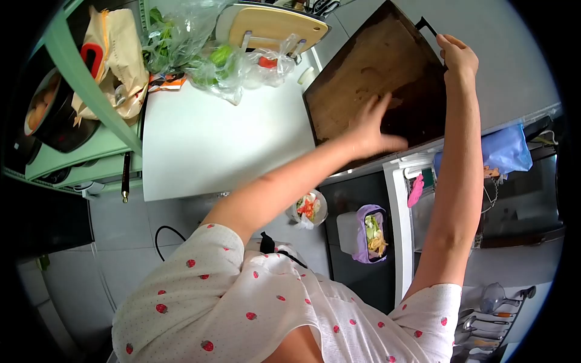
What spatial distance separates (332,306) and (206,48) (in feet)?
2.063

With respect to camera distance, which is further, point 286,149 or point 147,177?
point 286,149

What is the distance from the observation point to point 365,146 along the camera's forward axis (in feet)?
0.866

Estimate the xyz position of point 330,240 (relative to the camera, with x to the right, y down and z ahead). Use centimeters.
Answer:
(32.6, 45.5, 131.2)

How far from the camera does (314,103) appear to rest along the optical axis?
1.784 feet

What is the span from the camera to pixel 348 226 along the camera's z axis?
2.844 ft

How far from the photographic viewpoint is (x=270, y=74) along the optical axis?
0.475m

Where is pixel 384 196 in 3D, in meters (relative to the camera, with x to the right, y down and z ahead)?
(0.458, 0.079, 0.790)

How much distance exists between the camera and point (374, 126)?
26.8 centimetres

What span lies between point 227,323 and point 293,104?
60.2 cm

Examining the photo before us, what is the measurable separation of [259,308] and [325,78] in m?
0.541

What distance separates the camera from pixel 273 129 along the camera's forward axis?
0.548 metres

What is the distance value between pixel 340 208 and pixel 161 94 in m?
1.189

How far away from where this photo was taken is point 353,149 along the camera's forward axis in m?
0.264

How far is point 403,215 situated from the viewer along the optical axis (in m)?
0.716

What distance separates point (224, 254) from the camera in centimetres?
18.3

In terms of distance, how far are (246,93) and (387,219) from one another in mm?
804

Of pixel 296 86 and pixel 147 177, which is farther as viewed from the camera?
pixel 296 86

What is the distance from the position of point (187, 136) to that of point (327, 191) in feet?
3.468

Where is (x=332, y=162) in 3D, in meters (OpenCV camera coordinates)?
(0.067, -0.025, 0.268)
